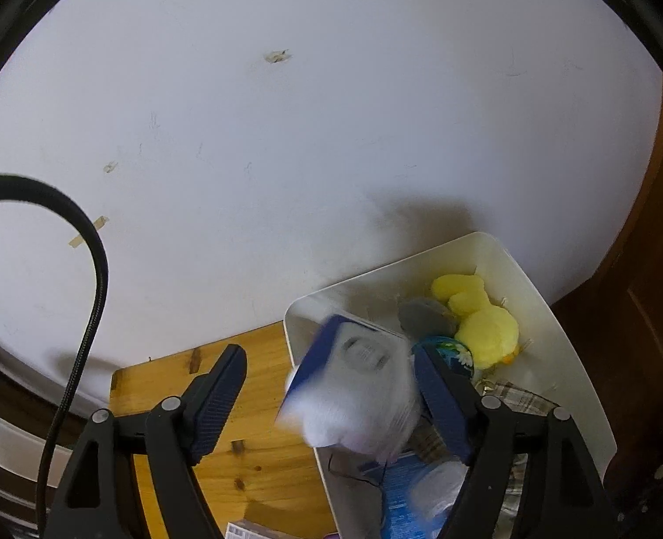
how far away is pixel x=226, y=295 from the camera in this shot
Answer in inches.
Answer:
12.6
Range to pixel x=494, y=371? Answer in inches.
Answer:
8.6
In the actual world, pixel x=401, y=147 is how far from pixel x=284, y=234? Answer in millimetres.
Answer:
137
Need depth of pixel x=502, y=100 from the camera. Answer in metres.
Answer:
0.163
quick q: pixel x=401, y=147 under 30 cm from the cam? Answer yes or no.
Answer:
yes
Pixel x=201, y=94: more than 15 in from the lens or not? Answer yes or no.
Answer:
no
